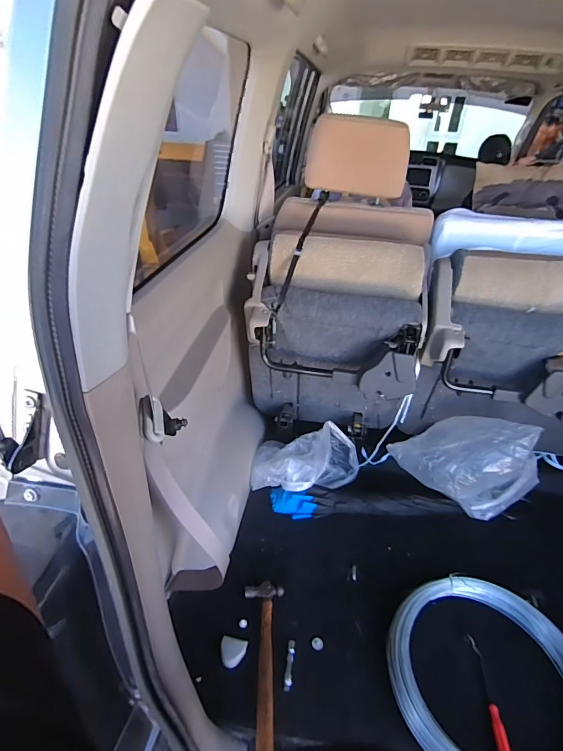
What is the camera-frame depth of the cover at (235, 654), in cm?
87.0
